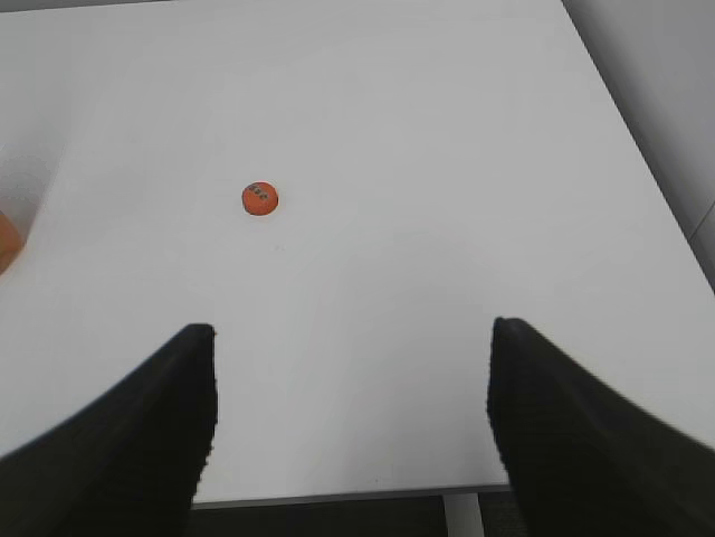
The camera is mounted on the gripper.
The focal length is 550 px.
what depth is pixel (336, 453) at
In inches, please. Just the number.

13.6

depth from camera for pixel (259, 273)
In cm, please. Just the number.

43.1

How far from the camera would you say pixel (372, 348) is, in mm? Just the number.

387

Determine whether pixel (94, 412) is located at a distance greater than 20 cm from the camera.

No.

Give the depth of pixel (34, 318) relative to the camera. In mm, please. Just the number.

417

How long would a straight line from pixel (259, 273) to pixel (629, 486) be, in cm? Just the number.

38.3

